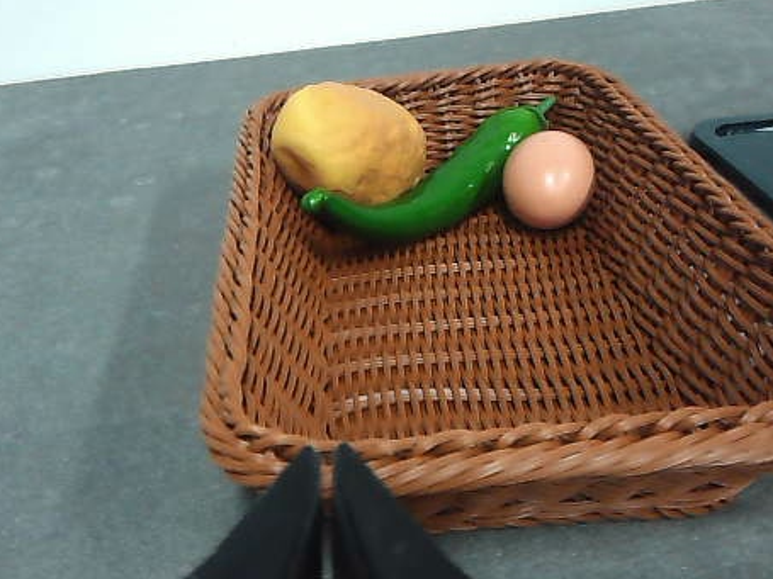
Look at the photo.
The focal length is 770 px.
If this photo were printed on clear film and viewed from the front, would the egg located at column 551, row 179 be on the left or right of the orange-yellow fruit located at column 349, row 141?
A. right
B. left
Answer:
A
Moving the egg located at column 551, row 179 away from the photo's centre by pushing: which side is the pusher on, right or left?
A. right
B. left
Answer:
B
